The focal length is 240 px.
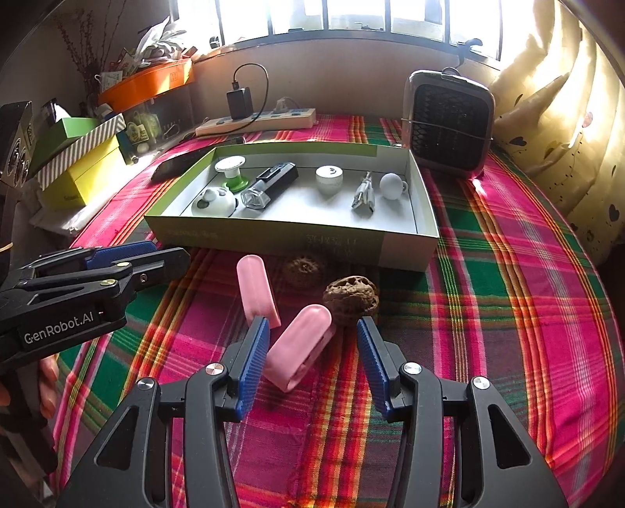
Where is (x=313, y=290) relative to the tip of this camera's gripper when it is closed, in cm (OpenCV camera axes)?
(0.0, -1.8, 3.2)

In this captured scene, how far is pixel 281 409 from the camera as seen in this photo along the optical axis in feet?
0.362

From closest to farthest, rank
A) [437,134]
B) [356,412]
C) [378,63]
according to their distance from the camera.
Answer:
[356,412]
[437,134]
[378,63]

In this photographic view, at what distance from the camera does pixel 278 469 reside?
0.286ft

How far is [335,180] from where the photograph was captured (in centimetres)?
22.4

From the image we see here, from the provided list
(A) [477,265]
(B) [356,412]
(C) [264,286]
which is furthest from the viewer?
(A) [477,265]

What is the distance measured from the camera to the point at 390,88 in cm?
41.8

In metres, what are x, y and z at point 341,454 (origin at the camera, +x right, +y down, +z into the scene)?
(0.015, 0.096, 0.092)

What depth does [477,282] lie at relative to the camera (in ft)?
0.505

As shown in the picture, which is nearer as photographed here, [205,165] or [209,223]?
[209,223]

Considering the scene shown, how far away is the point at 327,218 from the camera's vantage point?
0.686 feet

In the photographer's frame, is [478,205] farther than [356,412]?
Yes

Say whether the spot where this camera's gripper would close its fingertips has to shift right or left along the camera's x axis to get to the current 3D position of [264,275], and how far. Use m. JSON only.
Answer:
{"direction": "left", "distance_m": 0.028}

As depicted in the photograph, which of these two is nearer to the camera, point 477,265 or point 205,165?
point 477,265

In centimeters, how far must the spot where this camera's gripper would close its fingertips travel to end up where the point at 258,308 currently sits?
3.2

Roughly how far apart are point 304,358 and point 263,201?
150 millimetres

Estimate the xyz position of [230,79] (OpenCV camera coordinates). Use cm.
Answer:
(-21.0, -48.1, 47.2)

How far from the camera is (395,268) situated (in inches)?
6.53

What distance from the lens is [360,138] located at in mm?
355

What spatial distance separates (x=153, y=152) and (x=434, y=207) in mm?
595

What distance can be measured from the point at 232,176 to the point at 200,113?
519 mm

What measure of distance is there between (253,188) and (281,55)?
0.471 meters

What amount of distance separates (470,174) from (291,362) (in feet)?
0.968

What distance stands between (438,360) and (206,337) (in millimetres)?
145

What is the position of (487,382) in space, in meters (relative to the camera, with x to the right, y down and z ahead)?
(0.063, 0.042, 0.060)

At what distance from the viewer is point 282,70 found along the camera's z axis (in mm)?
442

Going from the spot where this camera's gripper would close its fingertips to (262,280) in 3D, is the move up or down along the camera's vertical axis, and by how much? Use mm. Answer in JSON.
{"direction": "up", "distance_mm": 26}
